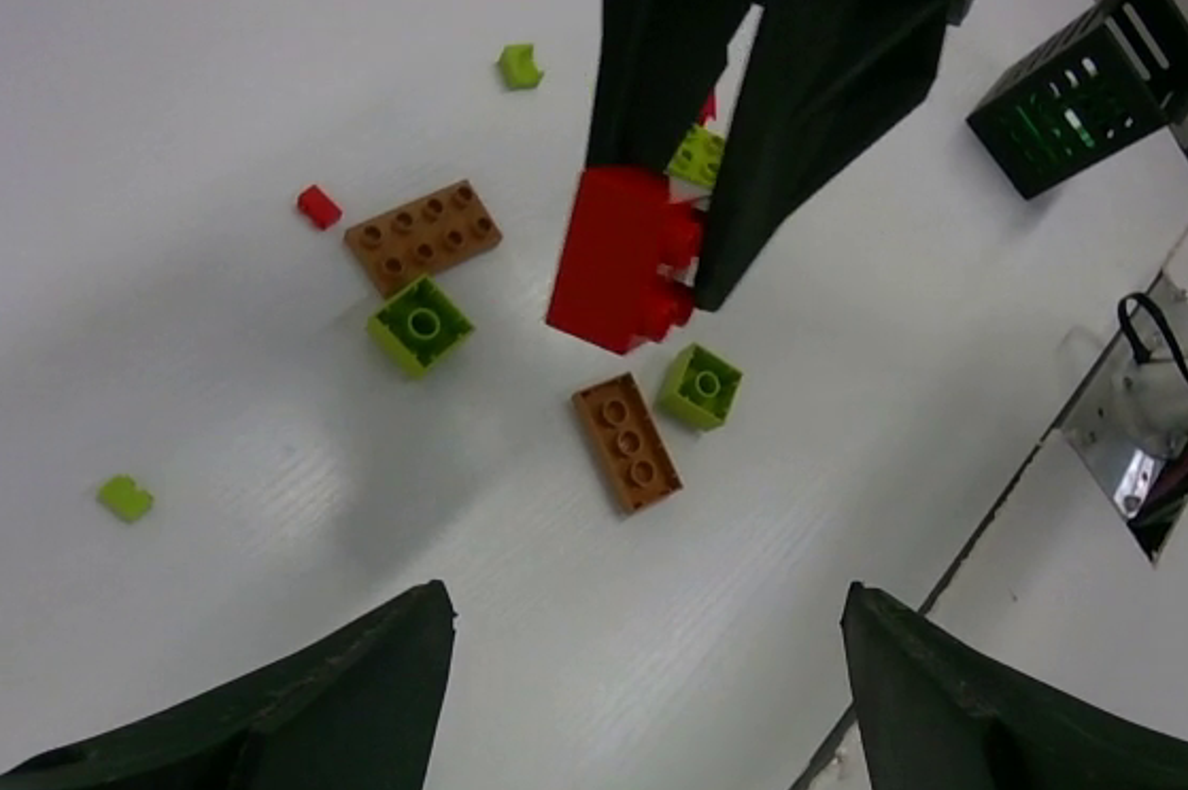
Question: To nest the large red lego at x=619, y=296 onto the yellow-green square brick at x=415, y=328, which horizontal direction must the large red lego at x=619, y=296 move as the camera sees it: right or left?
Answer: Left.

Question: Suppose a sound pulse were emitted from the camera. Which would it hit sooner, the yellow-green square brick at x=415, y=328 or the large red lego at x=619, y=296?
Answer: The large red lego.

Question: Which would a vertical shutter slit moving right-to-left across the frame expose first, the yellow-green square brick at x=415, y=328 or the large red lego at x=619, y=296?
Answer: The large red lego.

